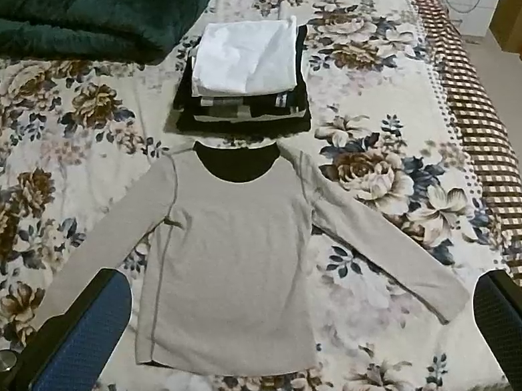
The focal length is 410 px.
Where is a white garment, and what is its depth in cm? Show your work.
Position in the image: (246, 57)
Endpoints: (194, 59), (295, 55)
Size in pixels = sqrt((295 - 194)^2 + (59 - 55)^2) = 101 px
Actual size: about 20.9 cm
Depth = focal length * actual size / size in pixels = 410 * 20.9 / 101 = 84.8 cm
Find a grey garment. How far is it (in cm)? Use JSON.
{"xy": [224, 295], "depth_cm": 68.2}
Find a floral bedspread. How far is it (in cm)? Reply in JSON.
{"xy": [24, 151], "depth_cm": 83.7}
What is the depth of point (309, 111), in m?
0.91
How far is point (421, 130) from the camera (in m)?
0.92
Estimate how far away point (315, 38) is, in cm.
113.9
